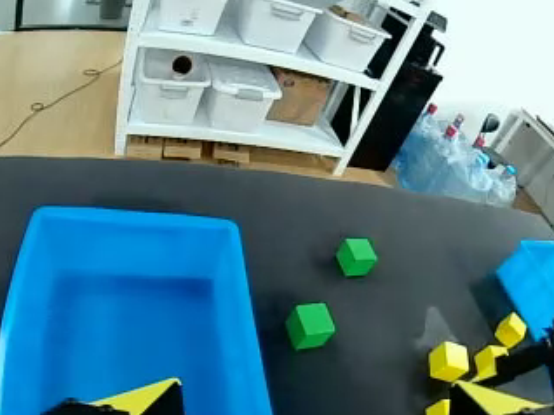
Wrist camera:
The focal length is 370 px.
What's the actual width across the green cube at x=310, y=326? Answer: About 4.2 cm.
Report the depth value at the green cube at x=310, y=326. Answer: It's roughly 31.2 cm from the lens.
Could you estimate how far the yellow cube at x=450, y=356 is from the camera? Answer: Somewhere near 34.5 cm.
